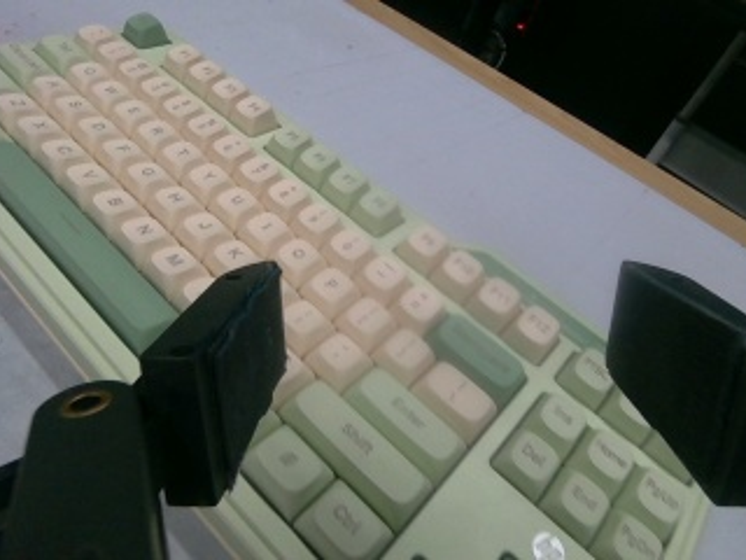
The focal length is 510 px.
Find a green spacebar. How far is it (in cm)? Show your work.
Pixel: (124, 297)
Edges: (51, 255), (90, 219)
Size in the image = √((90 - 51)² + (255 - 219)²) = 53 px
Actual size ≈ 1.8 cm
Depth = focal length × actual size / size in the image = 510 × 1.8 / 53 = 17.3 cm
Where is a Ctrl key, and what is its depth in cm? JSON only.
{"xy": [341, 528], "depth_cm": 13.6}
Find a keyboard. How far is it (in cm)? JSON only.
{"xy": [453, 442], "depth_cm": 16.0}
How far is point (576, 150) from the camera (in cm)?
40.4
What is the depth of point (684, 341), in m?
0.08
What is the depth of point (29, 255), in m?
0.18
